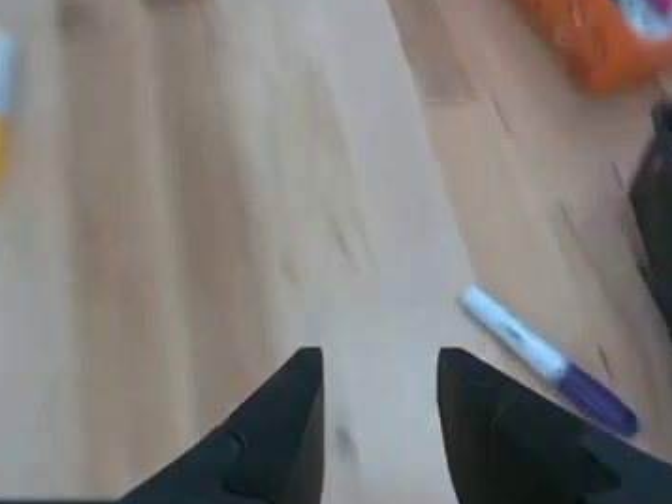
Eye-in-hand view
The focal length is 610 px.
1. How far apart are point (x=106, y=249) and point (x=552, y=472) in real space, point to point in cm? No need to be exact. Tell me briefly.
About 24 cm.
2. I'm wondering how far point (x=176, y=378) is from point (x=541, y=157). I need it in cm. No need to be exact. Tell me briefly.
Roughly 20 cm.
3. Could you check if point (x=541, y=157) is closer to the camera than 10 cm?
No.
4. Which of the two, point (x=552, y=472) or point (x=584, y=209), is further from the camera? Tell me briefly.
Point (x=584, y=209), I'd say.
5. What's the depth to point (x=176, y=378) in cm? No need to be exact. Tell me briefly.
Around 25 cm.
